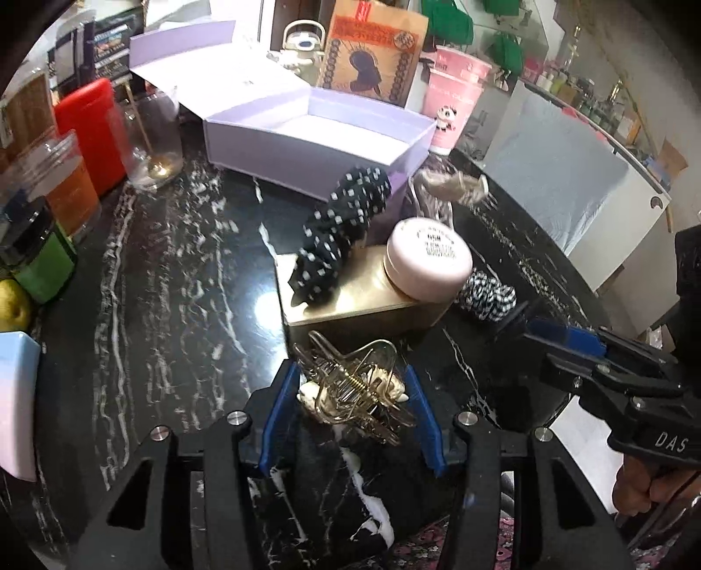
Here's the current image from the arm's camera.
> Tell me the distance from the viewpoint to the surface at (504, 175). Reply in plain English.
Along the camera's viewing axis, the surface at (504, 175) is 0.735 metres out.
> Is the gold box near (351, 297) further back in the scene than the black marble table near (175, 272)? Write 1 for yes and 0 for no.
0
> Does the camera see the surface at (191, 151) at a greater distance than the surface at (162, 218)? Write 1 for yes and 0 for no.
1
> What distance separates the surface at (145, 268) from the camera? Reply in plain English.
From the viewpoint of this photo, the surface at (145, 268) is 0.173 metres away.
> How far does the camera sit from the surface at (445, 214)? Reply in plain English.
The depth at the surface at (445, 214) is 0.217 metres.
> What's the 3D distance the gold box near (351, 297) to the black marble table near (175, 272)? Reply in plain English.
The black marble table near (175, 272) lies at a distance from the gold box near (351, 297) of about 0.141 metres.
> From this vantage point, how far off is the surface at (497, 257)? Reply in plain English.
Relative to the camera, the surface at (497, 257) sits at a depth of 0.245 metres.
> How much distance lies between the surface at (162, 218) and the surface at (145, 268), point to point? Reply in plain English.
Between the surface at (162, 218) and the surface at (145, 268), the distance is 0.064 metres.
